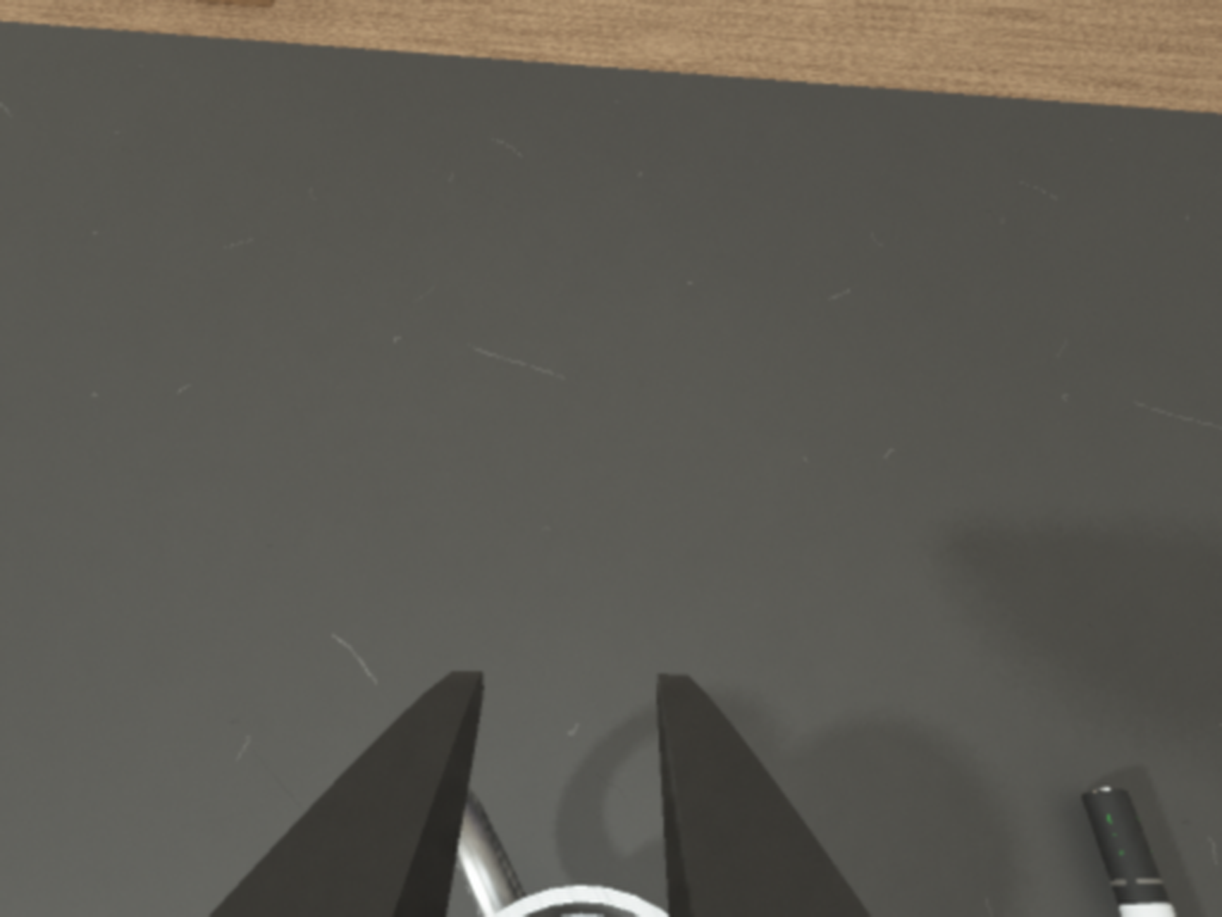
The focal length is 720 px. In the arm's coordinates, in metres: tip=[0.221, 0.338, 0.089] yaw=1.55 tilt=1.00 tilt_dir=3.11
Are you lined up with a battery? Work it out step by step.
Battery: at (1127, 853)
Where the gripper would land if lowered vertically: (577, 792)
Gap right in the image ≈ 0.175 m
Gap up in the image ≈ -0.018 m
Image right, in the arm's axes = (cos(yaw), sin(yaw)) = (cos(1.55), sin(1.55)) = (0.021, 1.000)
Image up, in the arm's axes = (-sin(yaw), cos(yaw)) = (-1.000, 0.021)
Move = gap right * image right + gap up * image up = 0.175 * (0.021, 1.000) + (-0.018) * (-1.000, 0.021) = (0.022, 0.175) m
Target = tip + move = (0.221, 0.338) + (0.022, 0.175) = (0.243, 0.513) m
Length of the move = sqrt(0.022^2 + 0.175^2) = 0.176 m
Lined up (within 0.02 m)? 0.176 >= 0.02, so no
